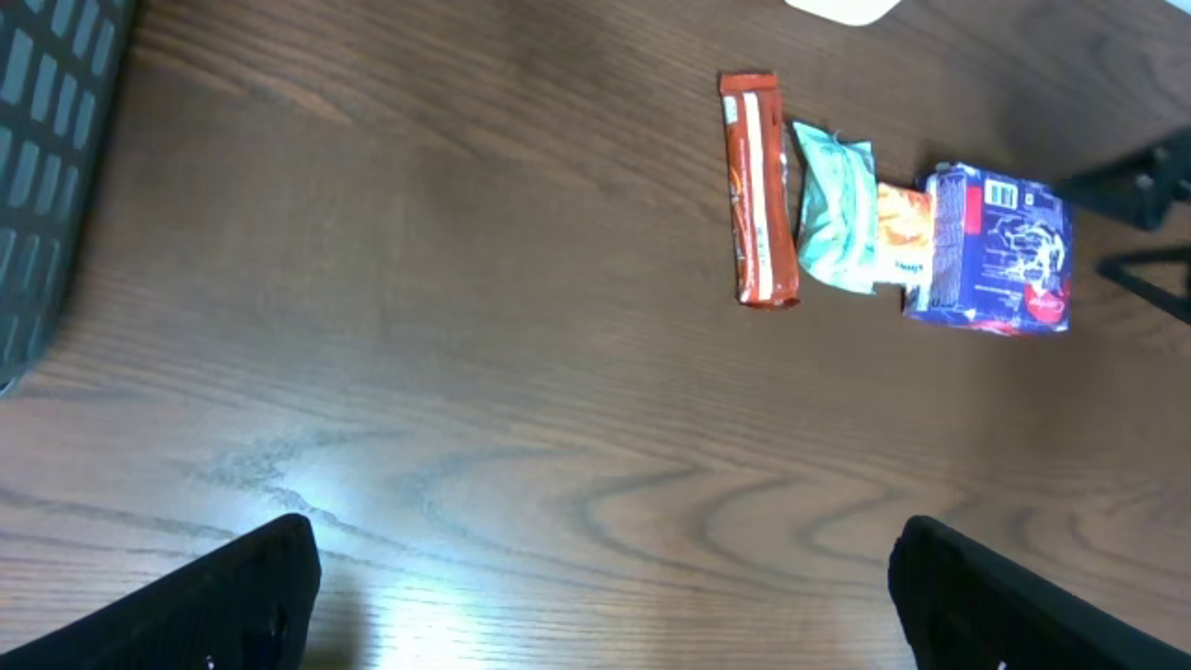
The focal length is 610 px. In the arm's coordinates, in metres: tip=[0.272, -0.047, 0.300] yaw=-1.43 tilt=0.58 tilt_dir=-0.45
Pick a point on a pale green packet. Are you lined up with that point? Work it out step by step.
Pale green packet: pixel (838, 233)
Spot straight below the gripper: (432, 394)
Offset right in the image ≈ 0.290 m
Offset up in the image ≈ 0.119 m
Image right, in the arm's axes = (cos(yaw), sin(yaw)) = (cos(-1.43), sin(-1.43)) = (0.140, -0.990)
Image up, in the arm's axes = (-sin(yaw), cos(yaw)) = (0.990, 0.140)
Move = offset right × image right + offset up × image up = 0.290 × (0.140, -0.990) + 0.119 × (0.990, 0.140) = (0.158, -0.270) m
Target = tip + move = (0.272, -0.047) + (0.158, -0.270) = (0.430, -0.317) m
Distance to move = √(0.158² + (-0.270)²) = 0.313 m
Lined up (within 0.02 m)? 0.313 ≥ 0.02, so no
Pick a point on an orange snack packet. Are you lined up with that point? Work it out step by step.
Orange snack packet: pixel (767, 261)
Spot straight below the gripper: (432, 394)
Offset right in the image ≈ 0.236 m
Offset up in the image ≈ 0.096 m
Image right, in the arm's axes = (cos(yaw), sin(yaw)) = (cos(-1.43), sin(-1.43)) = (0.140, -0.990)
Image up, in the arm's axes = (-sin(yaw), cos(yaw)) = (0.990, 0.140)
Move = offset right × image right + offset up × image up = 0.236 × (0.140, -0.990) + 0.096 × (0.990, 0.140) = (0.128, -0.220) m
Target = tip + move = (0.272, -0.047) + (0.128, -0.220) = (0.400, -0.267) m
Distance to move = √(0.128² + (-0.220)²) = 0.255 m
Lined up (within 0.02 m)? 0.255 ≥ 0.02, so no
